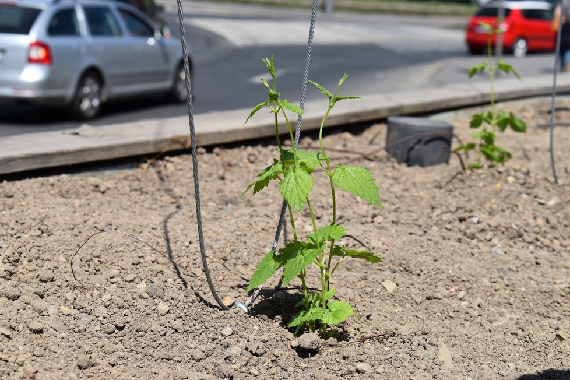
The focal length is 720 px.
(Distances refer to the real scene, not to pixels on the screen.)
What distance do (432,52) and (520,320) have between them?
20065 millimetres

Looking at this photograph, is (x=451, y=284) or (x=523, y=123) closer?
(x=451, y=284)

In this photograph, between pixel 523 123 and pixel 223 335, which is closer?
pixel 223 335

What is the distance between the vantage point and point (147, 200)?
476 cm

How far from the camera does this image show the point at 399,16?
40250 millimetres

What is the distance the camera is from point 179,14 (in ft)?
9.93

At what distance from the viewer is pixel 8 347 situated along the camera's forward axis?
311 cm

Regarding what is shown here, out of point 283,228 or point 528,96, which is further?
point 528,96

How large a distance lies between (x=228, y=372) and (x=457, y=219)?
96.4 inches

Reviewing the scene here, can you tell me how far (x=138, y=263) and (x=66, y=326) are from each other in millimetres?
611

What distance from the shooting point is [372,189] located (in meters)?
3.03

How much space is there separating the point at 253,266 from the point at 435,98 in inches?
163

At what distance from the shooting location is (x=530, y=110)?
335 inches

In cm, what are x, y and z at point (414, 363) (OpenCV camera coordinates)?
(60, 81, 334)

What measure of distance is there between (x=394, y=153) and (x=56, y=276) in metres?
3.48

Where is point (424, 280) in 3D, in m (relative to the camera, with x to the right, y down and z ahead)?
(0.80, 0.52, 4.12)

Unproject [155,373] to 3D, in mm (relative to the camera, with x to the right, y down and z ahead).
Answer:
(-557, 794, 3100)

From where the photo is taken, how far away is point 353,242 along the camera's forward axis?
14.7 ft

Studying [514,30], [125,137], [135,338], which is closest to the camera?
[135,338]

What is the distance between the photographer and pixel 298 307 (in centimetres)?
370

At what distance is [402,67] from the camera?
58.6 feet

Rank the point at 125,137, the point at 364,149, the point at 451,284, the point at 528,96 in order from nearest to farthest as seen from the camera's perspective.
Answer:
the point at 451,284 < the point at 125,137 < the point at 364,149 < the point at 528,96

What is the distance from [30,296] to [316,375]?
56.3 inches
